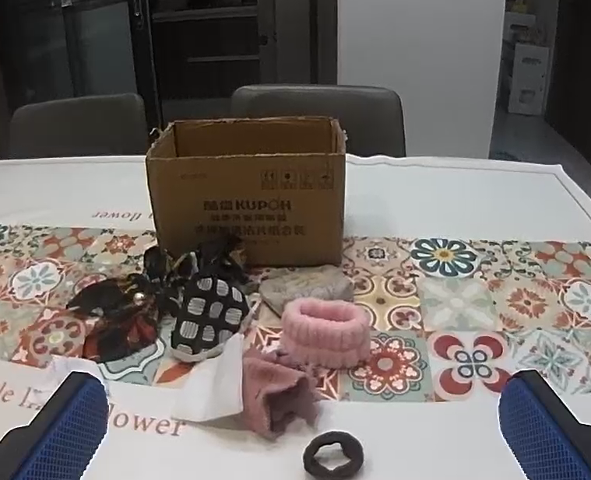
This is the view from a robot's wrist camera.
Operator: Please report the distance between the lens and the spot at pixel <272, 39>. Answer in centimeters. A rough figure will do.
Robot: 181 cm
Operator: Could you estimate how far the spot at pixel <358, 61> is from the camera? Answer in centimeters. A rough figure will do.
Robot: 159 cm
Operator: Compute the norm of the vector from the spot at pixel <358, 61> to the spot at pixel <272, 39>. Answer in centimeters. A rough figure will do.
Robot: 42 cm
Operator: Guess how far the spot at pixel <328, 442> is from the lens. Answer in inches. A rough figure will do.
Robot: 14 in
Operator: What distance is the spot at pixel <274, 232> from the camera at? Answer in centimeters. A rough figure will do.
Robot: 58 cm
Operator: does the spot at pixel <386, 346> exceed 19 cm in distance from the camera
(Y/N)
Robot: Y
